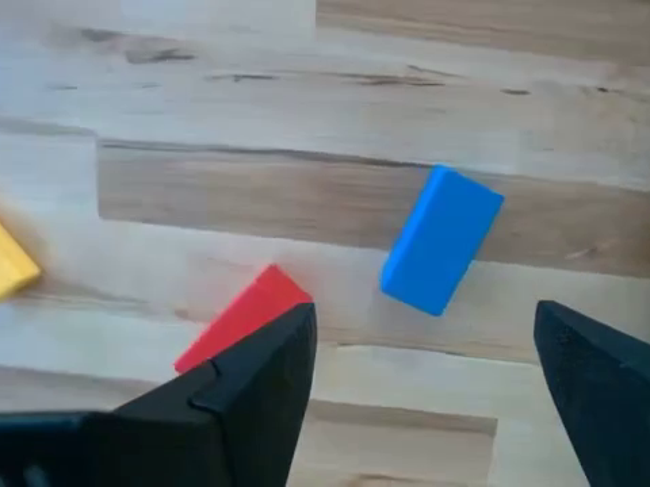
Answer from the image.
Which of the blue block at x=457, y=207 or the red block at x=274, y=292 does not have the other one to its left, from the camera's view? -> the red block
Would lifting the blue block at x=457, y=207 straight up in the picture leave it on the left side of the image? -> no
